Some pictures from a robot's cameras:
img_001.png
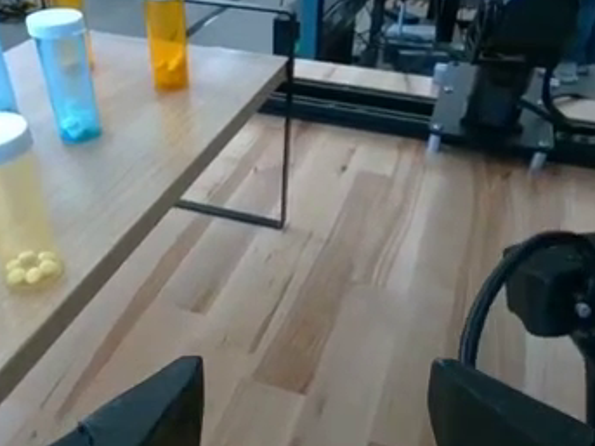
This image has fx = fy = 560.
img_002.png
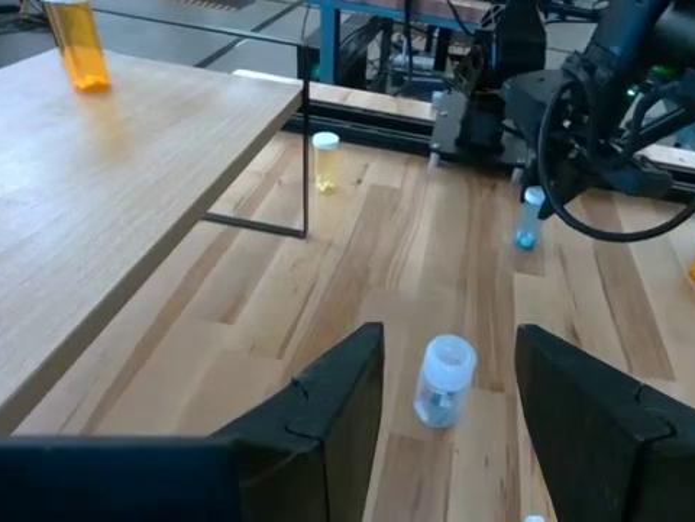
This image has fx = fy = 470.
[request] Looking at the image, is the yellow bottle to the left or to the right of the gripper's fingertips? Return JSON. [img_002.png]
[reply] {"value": "left"}
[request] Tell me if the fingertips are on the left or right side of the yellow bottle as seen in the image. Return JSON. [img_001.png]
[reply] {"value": "right"}
